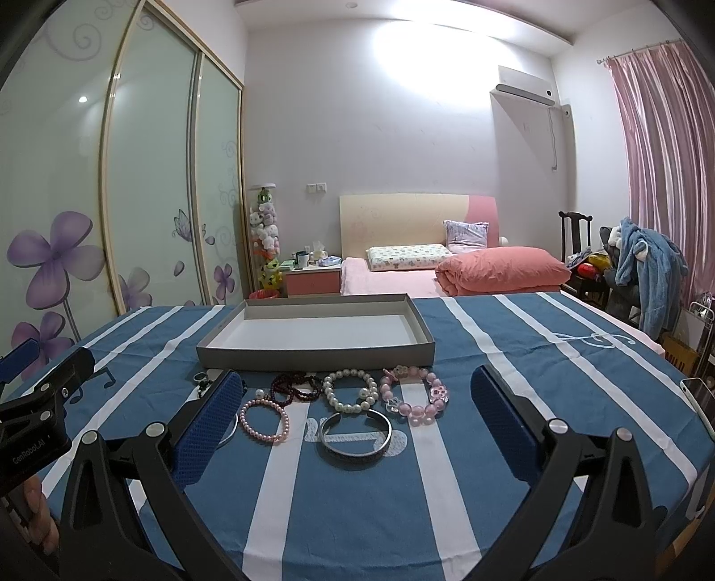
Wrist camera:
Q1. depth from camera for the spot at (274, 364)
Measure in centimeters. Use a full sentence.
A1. The spot at (274, 364) is at a depth of 33.4 centimeters.

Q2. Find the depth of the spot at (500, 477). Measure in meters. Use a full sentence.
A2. The depth of the spot at (500, 477) is 0.166 meters.

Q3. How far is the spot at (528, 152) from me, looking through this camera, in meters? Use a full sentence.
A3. From the lens, the spot at (528, 152) is about 2.212 meters away.

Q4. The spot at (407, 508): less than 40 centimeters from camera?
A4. Yes.

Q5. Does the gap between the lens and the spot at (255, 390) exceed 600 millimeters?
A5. No.

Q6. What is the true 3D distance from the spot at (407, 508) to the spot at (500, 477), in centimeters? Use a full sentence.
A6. The distance separating the spot at (407, 508) and the spot at (500, 477) is roughly 8.2 centimeters.

